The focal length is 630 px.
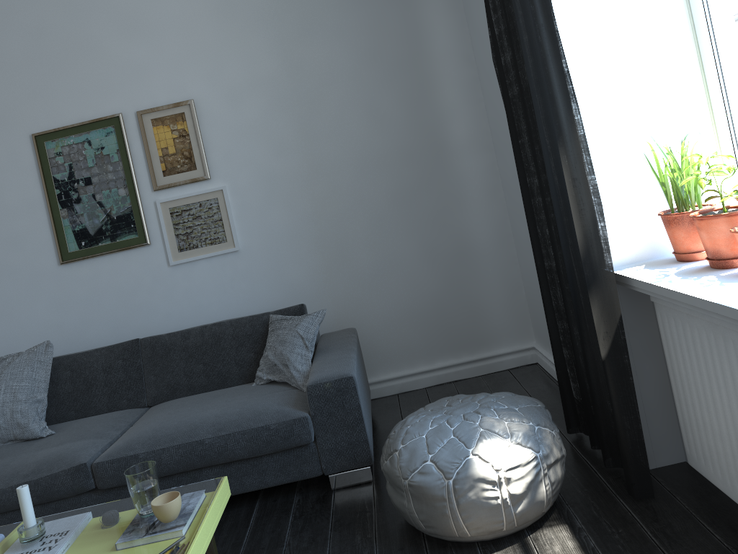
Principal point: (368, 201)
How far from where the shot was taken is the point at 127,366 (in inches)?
138

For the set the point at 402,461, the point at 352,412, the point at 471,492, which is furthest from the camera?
the point at 352,412

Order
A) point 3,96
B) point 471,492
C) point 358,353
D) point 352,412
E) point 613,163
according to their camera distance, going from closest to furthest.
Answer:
point 471,492
point 613,163
point 352,412
point 358,353
point 3,96

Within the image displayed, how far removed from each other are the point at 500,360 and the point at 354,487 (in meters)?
1.46

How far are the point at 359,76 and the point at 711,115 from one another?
2.08m

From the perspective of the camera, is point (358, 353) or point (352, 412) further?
point (358, 353)

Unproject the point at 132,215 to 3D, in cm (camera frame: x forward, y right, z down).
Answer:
(389, -145, 9)

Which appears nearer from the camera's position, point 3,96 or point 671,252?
point 671,252

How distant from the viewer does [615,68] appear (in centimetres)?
237

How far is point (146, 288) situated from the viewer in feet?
12.8

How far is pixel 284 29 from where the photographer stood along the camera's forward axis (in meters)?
3.89

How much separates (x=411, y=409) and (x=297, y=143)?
170cm

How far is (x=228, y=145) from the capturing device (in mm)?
3895

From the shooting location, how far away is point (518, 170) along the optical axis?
108 inches

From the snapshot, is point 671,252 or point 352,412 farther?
point 352,412

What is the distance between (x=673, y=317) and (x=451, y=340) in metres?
2.02

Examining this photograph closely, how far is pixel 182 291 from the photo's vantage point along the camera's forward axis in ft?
12.8

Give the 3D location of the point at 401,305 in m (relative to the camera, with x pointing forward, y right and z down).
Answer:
(3.91, 0.20, 0.64)

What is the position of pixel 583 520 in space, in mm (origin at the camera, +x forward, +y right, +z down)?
(2145, 725, 1078)

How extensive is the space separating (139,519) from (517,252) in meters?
9.12

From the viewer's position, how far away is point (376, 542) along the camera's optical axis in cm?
229

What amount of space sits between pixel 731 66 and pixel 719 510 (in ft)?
4.84

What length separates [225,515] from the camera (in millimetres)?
2765
